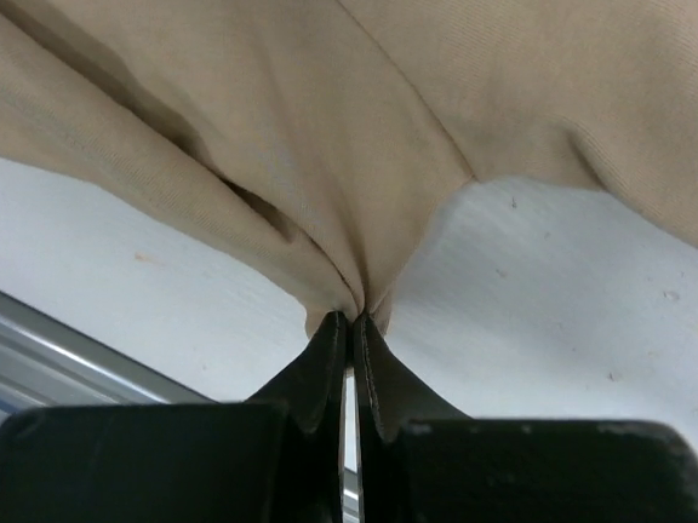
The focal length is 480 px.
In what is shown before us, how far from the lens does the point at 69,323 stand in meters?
0.193

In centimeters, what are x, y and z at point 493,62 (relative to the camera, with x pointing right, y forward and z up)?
(3.3, 10.7, 4.5)

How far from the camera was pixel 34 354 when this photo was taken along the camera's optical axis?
0.671 ft

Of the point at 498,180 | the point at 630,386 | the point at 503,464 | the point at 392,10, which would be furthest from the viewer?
the point at 630,386

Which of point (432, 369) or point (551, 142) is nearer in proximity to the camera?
point (551, 142)

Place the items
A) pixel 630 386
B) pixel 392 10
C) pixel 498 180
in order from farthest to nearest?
pixel 630 386 > pixel 498 180 > pixel 392 10

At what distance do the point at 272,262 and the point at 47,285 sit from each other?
10.2 cm

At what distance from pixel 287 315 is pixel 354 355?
0.062m

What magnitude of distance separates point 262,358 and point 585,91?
139 mm

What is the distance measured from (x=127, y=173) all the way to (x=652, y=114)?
0.433 feet

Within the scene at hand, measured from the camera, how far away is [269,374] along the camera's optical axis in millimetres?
189

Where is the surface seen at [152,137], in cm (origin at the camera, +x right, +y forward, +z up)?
(-5.4, 13.0, 3.4)

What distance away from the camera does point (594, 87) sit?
10.7cm

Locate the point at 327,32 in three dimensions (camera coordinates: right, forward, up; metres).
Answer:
(-0.005, 0.114, 0.055)

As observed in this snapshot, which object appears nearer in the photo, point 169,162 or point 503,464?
point 503,464

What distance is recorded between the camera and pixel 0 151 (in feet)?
0.475

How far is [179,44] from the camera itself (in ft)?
0.383

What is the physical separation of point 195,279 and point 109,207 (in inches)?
1.41

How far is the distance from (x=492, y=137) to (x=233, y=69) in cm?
6.6

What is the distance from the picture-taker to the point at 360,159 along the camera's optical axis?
0.417 ft

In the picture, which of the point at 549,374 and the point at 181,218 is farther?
the point at 549,374

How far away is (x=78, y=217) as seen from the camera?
0.160m

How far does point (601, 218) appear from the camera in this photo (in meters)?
0.128
